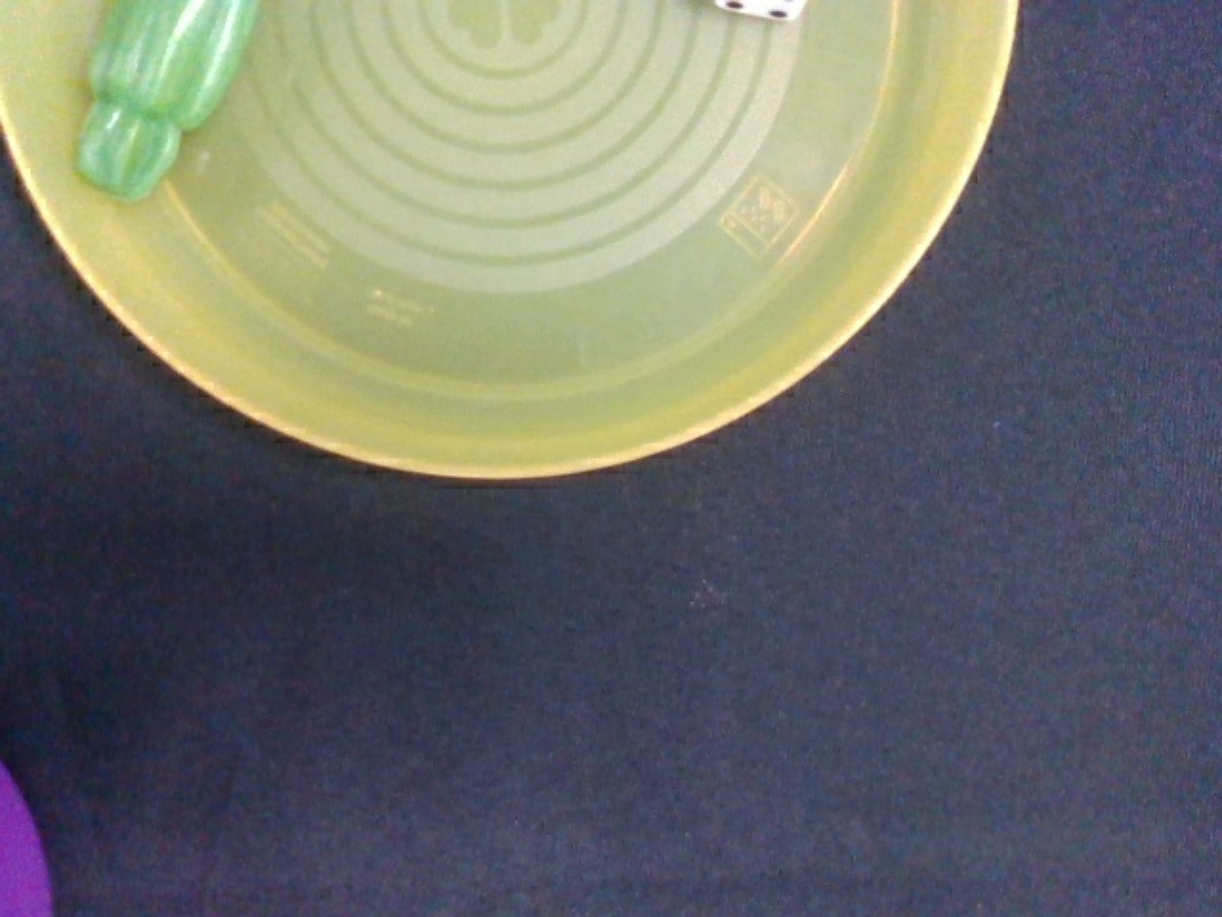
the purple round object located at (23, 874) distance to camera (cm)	21.1
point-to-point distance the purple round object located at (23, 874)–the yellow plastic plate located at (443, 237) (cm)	13.9
